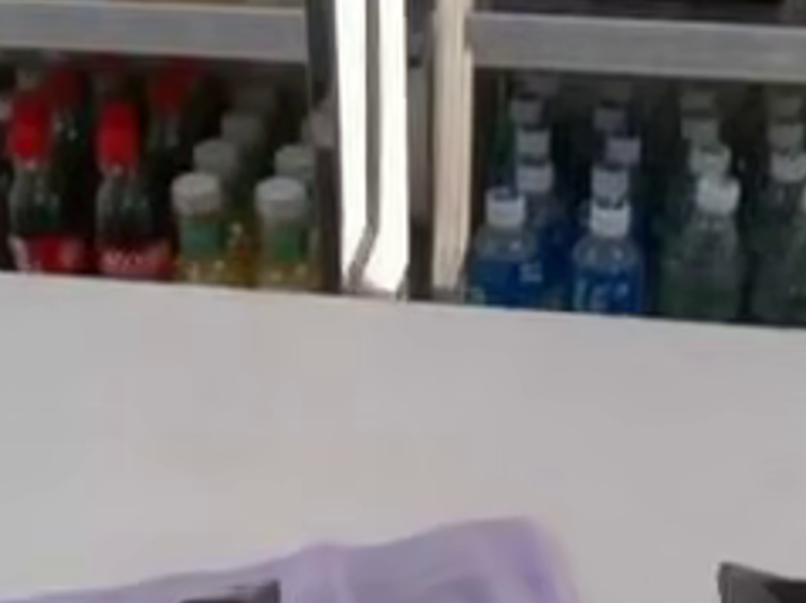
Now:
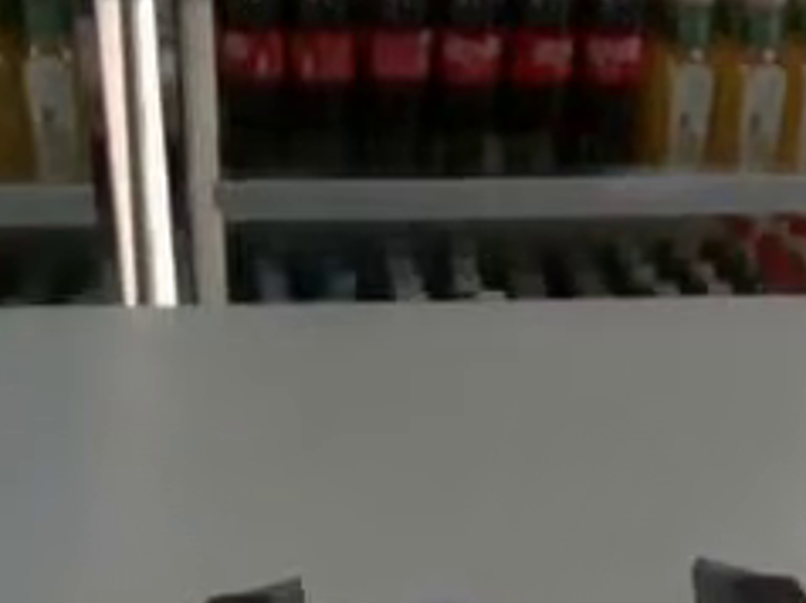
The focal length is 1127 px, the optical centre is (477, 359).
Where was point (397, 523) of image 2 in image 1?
out of view
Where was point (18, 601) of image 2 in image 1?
out of view
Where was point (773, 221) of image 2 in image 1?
out of view
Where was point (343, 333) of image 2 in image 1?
[701, 408]
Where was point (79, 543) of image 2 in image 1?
out of view
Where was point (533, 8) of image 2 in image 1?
out of view
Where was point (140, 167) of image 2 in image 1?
out of view
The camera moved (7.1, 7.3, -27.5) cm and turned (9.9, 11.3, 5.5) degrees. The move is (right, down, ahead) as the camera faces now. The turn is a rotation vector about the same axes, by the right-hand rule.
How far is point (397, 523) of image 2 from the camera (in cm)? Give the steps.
In image 1: out of view, so can't triangulate
Depth by eye: about 40.8 cm
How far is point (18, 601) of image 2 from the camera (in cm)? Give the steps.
In image 1: out of view, so can't triangulate
Depth by eye: about 35.8 cm
